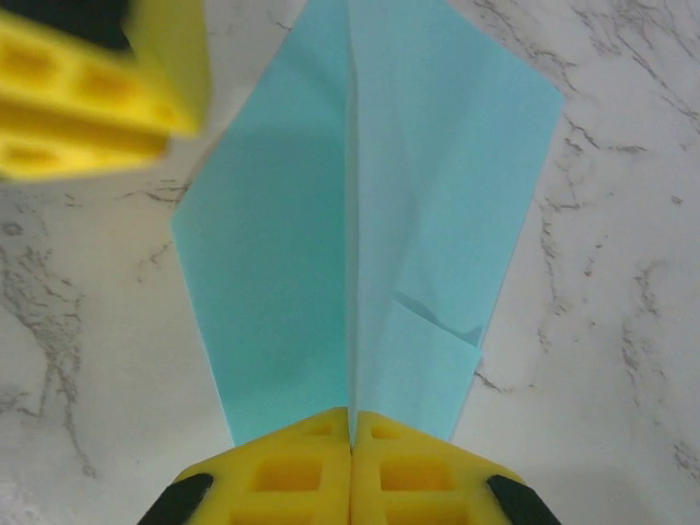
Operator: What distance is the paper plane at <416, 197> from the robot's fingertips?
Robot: Around 2.9 in, I'd say.
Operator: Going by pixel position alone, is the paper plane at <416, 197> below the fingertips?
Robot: No.
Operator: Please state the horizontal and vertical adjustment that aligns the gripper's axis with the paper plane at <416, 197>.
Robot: You'd move 0.8 in right and 1.4 in up.
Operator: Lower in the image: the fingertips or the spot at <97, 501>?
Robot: In the image, the spot at <97, 501> appears lower than the fingertips.
